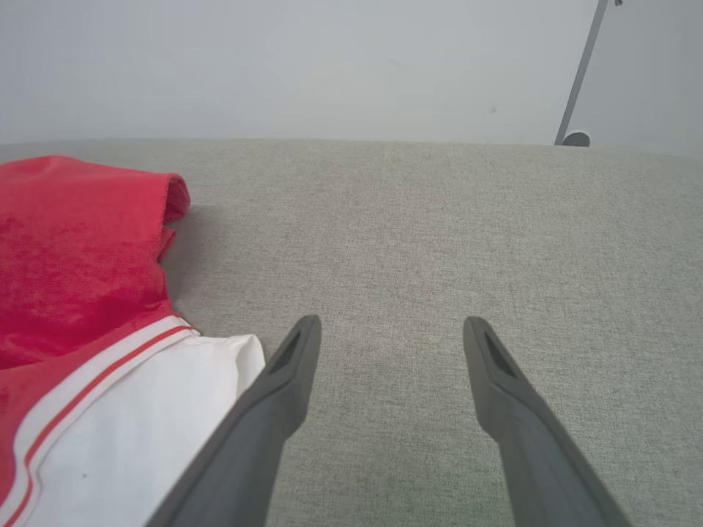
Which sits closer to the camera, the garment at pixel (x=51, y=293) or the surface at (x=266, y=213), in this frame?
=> The garment at pixel (x=51, y=293).
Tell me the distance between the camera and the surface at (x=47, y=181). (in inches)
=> 8.1 inches.
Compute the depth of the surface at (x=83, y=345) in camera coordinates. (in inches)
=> 8.0 inches.
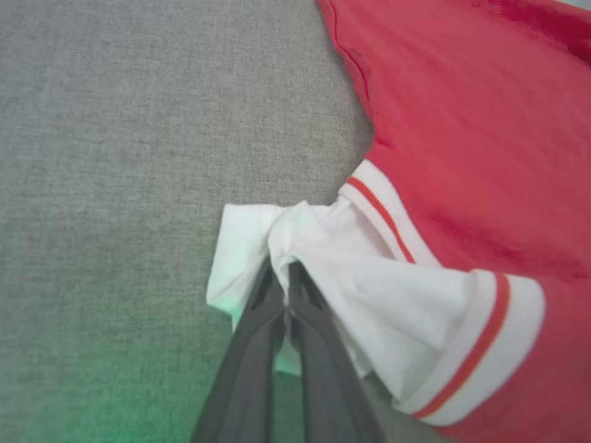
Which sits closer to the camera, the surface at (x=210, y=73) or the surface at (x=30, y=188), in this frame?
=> The surface at (x=30, y=188).
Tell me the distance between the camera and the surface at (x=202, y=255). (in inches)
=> 4.0 inches.
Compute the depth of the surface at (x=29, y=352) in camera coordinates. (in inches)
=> 3.2 inches.
